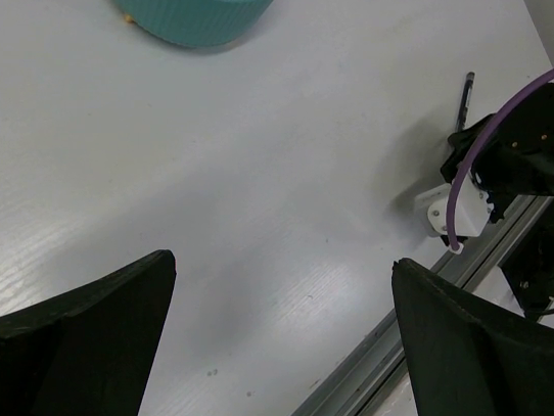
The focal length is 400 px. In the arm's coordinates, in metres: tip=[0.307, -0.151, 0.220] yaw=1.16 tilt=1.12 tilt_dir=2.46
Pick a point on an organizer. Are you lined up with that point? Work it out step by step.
Organizer: at (187, 17)
Going straight down, the gripper lands at: (168, 274)
Error right in the picture ≈ -0.011 m (measured parallel to the ground, though from here the point appears right of the landing spot)
Error up in the picture ≈ 0.187 m
Picture right, in the arm's axes = (cos(yaw), sin(yaw)) = (cos(1.16), sin(1.16)) = (0.399, 0.917)
Picture up, in the arm's axes = (-sin(yaw), cos(yaw)) = (-0.917, 0.399)
Move = error right · picture right + error up · picture up = -0.011 · (0.399, 0.917) + 0.187 · (-0.917, 0.399) = (-0.176, 0.065) m
Goal = tip + move = (0.307, -0.151) + (-0.176, 0.065) = (0.131, -0.086) m
Distance to move = √((-0.176)² + 0.065²) = 0.188 m
Lined up (within 0.02 m)? 0.188 ≥ 0.02, so no
